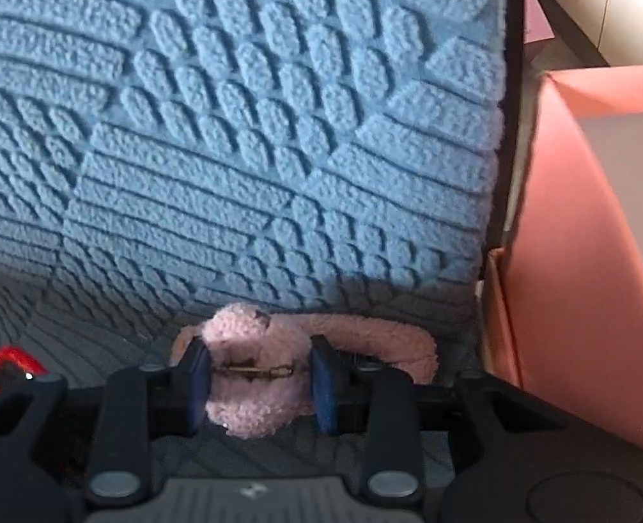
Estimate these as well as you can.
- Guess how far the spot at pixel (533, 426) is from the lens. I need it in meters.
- 0.077m
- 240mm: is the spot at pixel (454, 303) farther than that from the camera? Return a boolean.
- False
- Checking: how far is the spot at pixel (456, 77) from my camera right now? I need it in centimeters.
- 9.4cm
